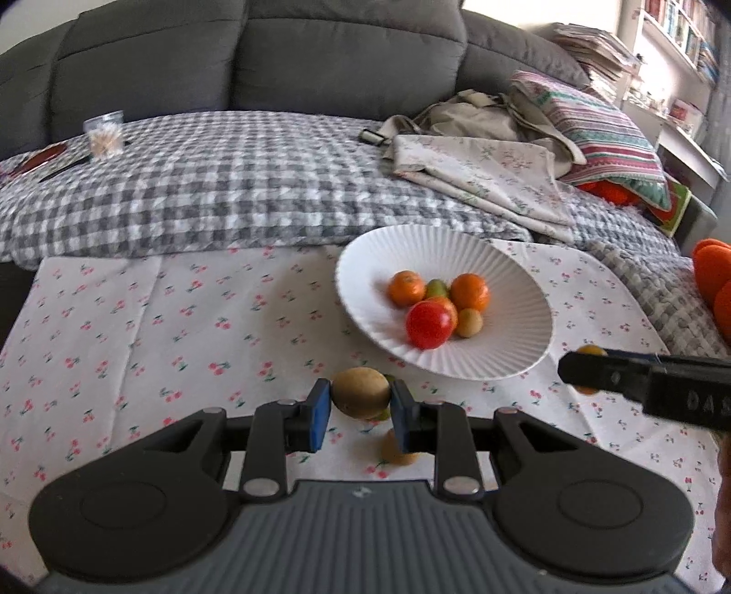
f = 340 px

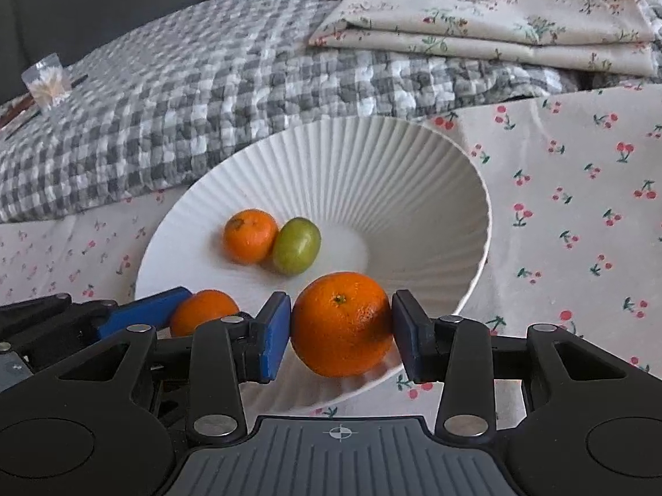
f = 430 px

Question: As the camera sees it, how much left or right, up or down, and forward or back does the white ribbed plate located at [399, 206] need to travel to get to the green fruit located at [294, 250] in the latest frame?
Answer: Left by 6.3 cm; down by 2.6 cm; back by 0.9 cm.

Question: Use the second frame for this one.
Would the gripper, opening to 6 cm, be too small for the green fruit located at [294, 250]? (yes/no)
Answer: No.

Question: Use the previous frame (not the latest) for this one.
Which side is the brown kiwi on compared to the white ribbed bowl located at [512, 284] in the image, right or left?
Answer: Left.

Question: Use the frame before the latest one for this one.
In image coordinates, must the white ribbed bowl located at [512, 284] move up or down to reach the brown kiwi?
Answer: Down.

